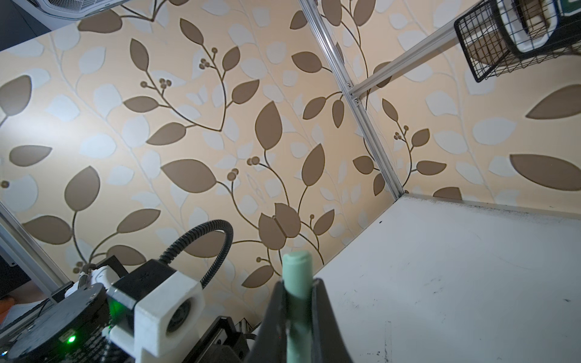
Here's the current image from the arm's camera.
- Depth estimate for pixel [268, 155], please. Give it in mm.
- Maybe 702 millimetres.
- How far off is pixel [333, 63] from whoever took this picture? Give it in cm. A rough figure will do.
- 75 centimetres.
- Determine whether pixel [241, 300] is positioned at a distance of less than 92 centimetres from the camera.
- yes
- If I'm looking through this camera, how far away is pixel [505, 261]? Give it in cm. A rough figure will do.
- Maybe 40 centimetres.
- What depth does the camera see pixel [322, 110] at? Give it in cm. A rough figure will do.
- Somewhere near 76 centimetres.
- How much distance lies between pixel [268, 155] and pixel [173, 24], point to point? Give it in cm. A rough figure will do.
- Approximately 46 centimetres.
